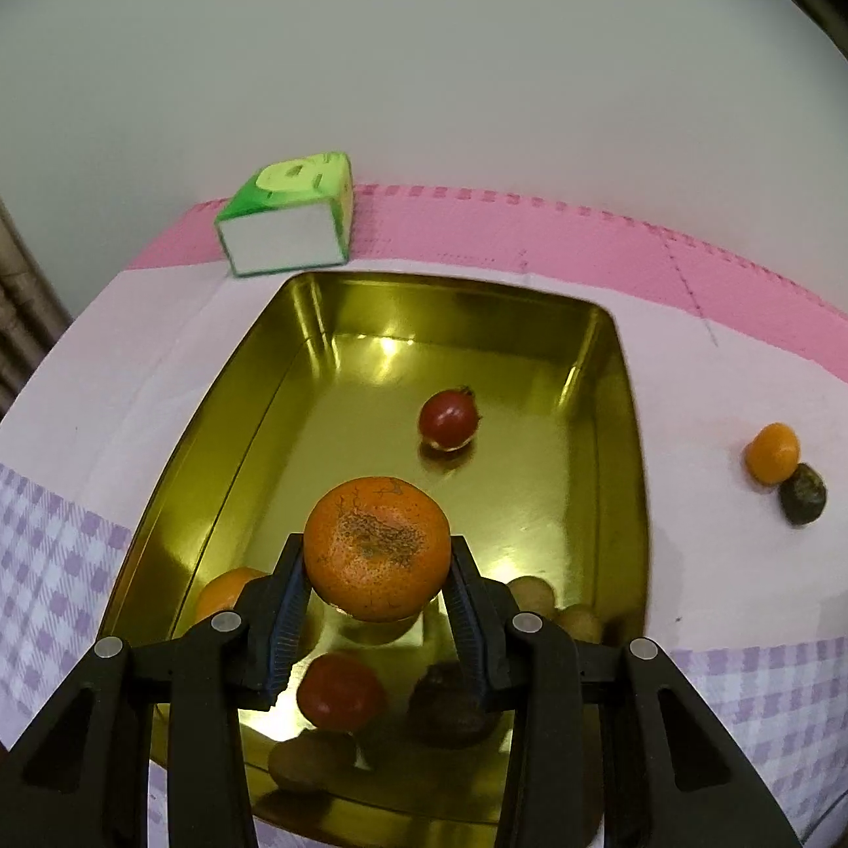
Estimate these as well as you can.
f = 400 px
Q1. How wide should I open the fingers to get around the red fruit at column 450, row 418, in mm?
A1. Approximately 29 mm

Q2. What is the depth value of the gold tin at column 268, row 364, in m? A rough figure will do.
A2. Approximately 0.21 m

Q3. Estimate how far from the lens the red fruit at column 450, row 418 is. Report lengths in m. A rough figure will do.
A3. Approximately 0.18 m

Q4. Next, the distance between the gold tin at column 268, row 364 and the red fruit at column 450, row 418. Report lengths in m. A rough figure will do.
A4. Approximately 0.10 m

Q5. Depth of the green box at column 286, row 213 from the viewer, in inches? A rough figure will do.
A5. Approximately 10 in

